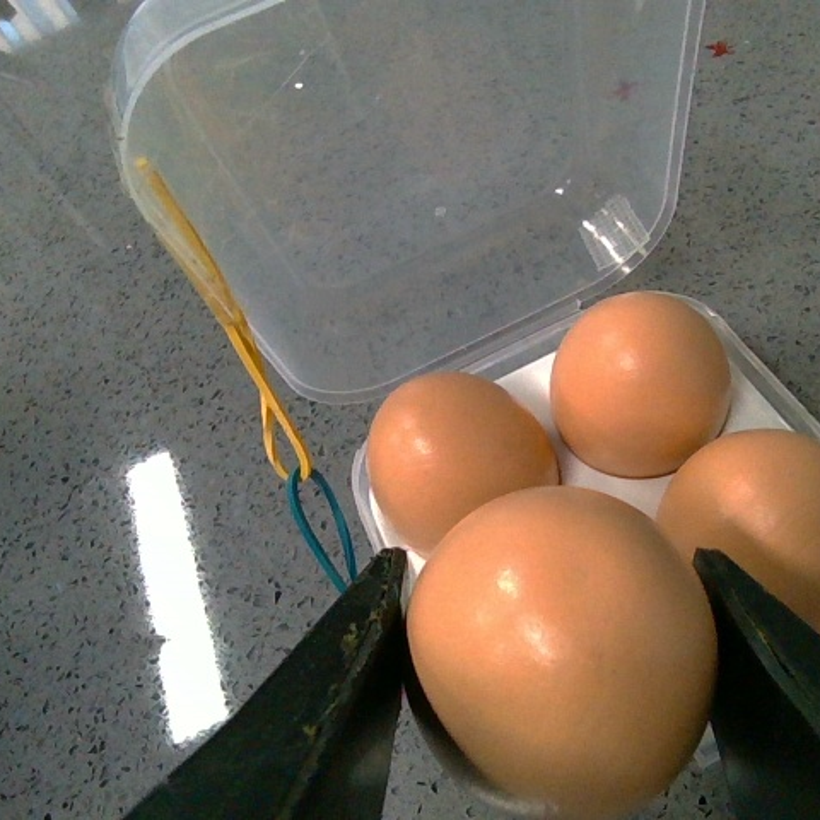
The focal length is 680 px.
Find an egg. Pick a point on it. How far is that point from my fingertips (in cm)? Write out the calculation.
Where the fingertips would meet: pixel (535, 571), depth ≈ 10.0 cm
Egg: pixel (561, 631), depth ≈ 7.6 cm
Forward = object depth - fingertip depth = 7.6 - 10.0 = -2.4 cm
Right of the fingertips ≈ 0.1 cm
Down from the fingertips ≈ 0.1 cm
Straight-line distance = √(forward² + right² + down²) = √((-2.4)² + 0.1² + 0.1²) = 2.4 cm
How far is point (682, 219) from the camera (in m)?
0.247
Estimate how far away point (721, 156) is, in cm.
26.1
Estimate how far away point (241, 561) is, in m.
0.201
